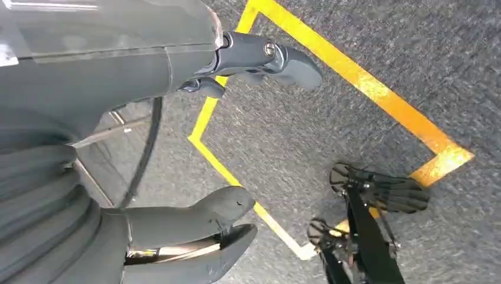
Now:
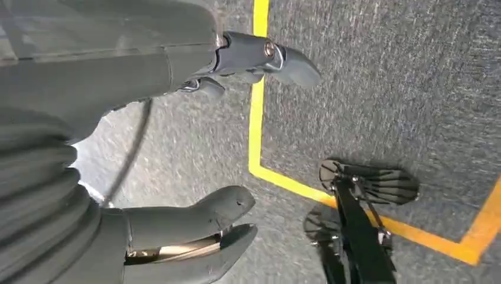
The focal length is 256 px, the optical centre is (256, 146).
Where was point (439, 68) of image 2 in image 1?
out of view
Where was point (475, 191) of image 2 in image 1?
out of view
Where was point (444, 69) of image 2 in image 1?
out of view
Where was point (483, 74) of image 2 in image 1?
out of view
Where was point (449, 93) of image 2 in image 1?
out of view
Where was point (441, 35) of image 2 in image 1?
out of view
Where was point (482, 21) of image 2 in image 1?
out of view
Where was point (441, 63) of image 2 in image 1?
out of view
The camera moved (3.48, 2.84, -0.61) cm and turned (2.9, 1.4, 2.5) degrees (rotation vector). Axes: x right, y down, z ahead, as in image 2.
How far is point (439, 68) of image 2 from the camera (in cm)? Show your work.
In image 1: out of view, so can't triangulate
Depth: about 19.9 cm
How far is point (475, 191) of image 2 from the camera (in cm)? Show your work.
In image 1: out of view, so can't triangulate
Depth: about 22.3 cm
